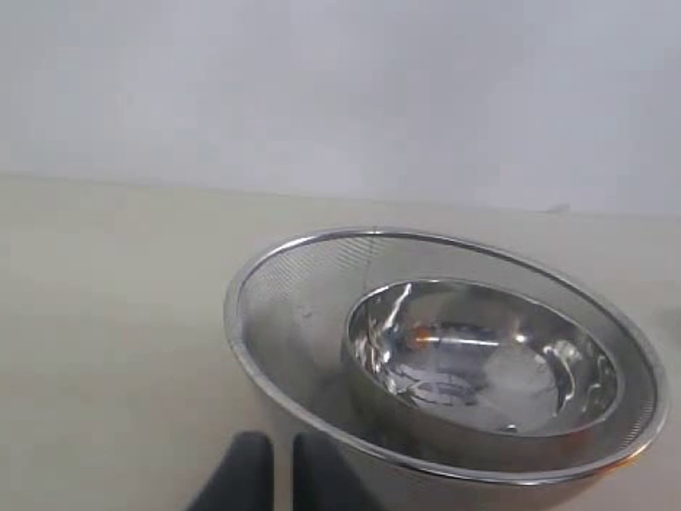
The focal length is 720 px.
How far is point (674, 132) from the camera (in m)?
0.681
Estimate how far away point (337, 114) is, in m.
0.650
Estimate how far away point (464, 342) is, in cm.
33.1
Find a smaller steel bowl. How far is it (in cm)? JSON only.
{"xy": [473, 373], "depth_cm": 31.7}
